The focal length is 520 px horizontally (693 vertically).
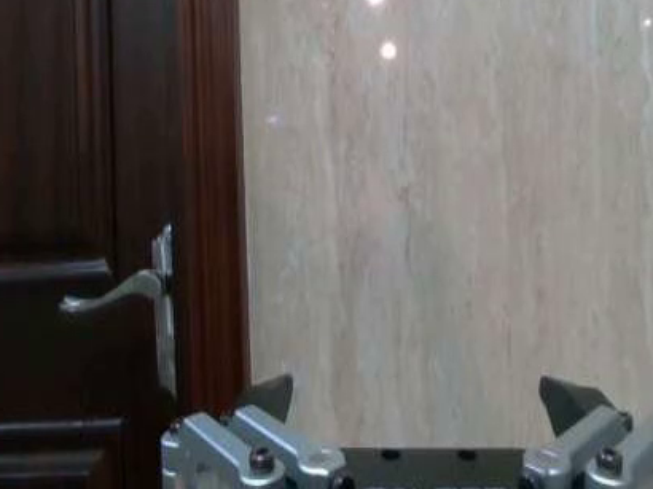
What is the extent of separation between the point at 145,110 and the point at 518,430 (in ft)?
1.564

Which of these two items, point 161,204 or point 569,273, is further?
point 161,204

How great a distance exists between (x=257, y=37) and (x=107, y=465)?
40.4 centimetres

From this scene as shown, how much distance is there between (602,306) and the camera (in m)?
0.440

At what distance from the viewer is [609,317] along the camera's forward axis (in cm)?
43.9

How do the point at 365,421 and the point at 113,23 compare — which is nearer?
the point at 365,421

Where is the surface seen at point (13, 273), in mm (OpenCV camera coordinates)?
(-357, 24, 643)

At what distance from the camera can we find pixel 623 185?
1.427ft

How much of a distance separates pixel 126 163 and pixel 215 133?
192 millimetres

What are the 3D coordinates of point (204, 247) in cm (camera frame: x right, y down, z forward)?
(-10.8, 0.2, 48.2)

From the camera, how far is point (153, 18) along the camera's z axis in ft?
2.013

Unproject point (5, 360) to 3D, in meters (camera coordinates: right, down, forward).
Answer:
(-0.367, 0.100, 0.648)

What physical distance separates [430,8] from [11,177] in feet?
1.654

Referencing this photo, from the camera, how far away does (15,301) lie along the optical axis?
25.35 inches

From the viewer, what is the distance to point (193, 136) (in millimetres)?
485

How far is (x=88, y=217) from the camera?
0.630 metres

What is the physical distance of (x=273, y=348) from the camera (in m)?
0.494

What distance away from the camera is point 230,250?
18.83 inches

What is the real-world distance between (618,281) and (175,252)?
1.333 ft

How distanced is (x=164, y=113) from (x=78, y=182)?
117 millimetres
